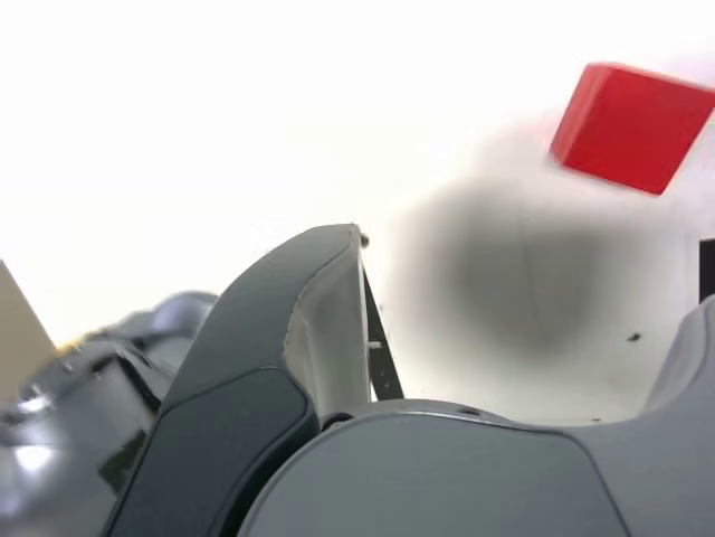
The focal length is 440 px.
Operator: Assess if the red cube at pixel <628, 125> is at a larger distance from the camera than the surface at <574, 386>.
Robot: Nope.
